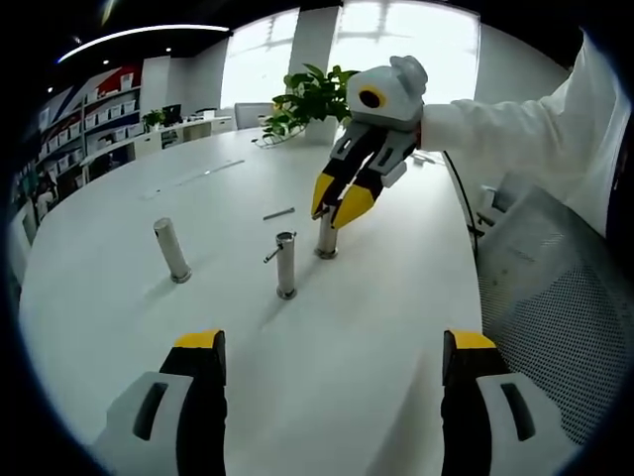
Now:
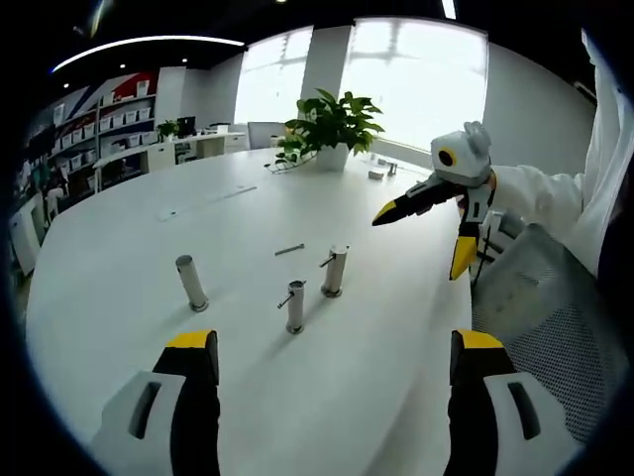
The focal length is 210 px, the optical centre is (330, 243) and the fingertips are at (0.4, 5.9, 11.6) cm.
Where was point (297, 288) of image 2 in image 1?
[286, 240]
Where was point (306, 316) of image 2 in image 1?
[299, 280]
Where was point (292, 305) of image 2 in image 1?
[282, 267]
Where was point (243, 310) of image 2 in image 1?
[228, 278]
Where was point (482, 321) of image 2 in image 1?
[488, 285]
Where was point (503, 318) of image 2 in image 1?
[510, 281]
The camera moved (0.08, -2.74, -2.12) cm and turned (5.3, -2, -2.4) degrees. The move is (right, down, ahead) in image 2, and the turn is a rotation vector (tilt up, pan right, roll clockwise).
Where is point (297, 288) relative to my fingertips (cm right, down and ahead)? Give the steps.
Same point in image 1: (286, 240)
Lens distortion: small
Corrected for the turn = (286, 240) rotated by (-5.3, 2, 2.4) degrees = (293, 258)
Parallax in y = 258 - 288 = -30 px
Pixels from centre = 258 - 243 = 15 px
Depth = (focal length · move down - pixels from centre · move ahead) / parallax = (210 · (-2.74) - 15 · (-2.12)) / (-30) = (-575.4 - (-31.8)) / (-30) = -543.6 / (-30) = 18.1 cm
Right of the camera = (x - centre x) · depth / focal length = (297 - 330) · 18.1 / 210 = -2.8 cm
Down from the camera = (y - centre y) · depth / focal length = (288 - 243) · 18.1 / 210 = 3.9 cm
Offset = (right, down, depth) - fingertips = (-2.8, 3.9, 18.1) - (0.4, 5.9, 11.6) = (-3.2, -2.0, 6.5) cm
Between the fingers? no
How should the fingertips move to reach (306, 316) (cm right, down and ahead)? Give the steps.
Same point in image 1: (299, 280)
Lens distortion: too large to triangulate
Depth ≈ 22.3 cm
Right of the camera ≈ -2.6 cm
Down from the camera ≈ 8.2 cm
Offset = (right, down, depth) - fingertips = (-2.6, 8.2, 22.3) - (0.4, 5.9, 11.6) = (-3.0, 2.3, 10.7) cm
Between the fingers? no
